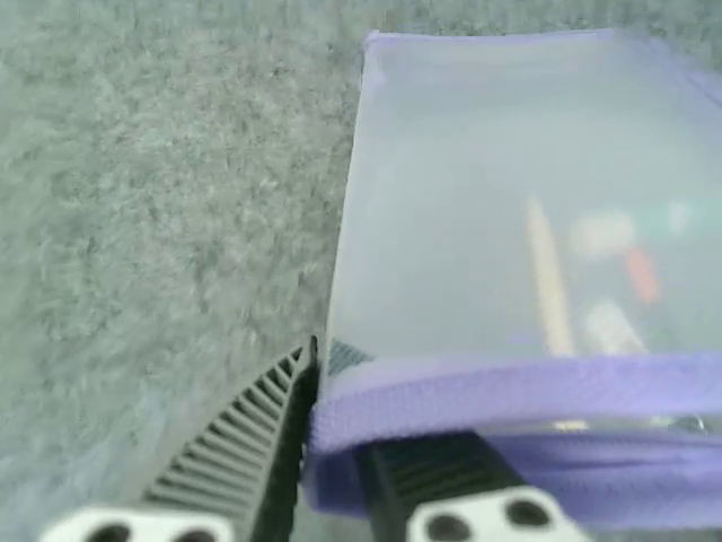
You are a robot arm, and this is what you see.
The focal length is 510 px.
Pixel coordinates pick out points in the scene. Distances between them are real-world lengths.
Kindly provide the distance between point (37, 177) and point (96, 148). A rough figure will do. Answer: About 0.03 m.
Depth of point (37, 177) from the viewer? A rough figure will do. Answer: About 0.21 m.
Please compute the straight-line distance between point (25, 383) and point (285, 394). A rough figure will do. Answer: About 0.16 m.
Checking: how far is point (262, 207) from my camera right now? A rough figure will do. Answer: About 0.21 m.
